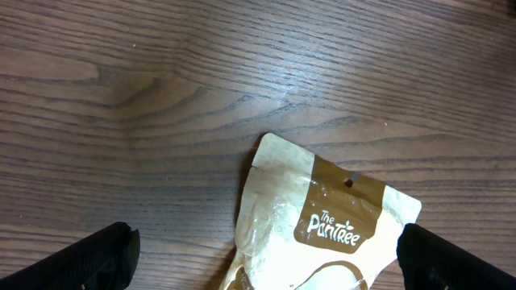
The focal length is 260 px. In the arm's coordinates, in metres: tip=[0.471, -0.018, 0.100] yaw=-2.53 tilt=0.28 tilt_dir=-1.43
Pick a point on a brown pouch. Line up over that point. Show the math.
Brown pouch: pixel (323, 217)
Spot straight below the gripper: (238, 161)
Error right in the image ≈ 0.060 m
Error up in the image ≈ -0.036 m
Image right, in the arm's axes = (cos(yaw), sin(yaw)) = (cos(-2.53), sin(-2.53)) = (-0.819, -0.574)
Image up, in the arm's axes = (-sin(yaw), cos(yaw)) = (0.574, -0.819)
Move = error right · image right + error up · image up = 0.060 · (-0.819, -0.574) + (-0.036) · (0.574, -0.819) = (-0.070, -0.005) m
Goal = tip + move = (0.471, -0.018) + (-0.070, -0.005) = (0.401, -0.023) m
Distance to move = √((-0.070)² + (-0.005)²) = 0.070 m
Lined up before moving (within 0.02 m)? 0.070 ≥ 0.02, so no
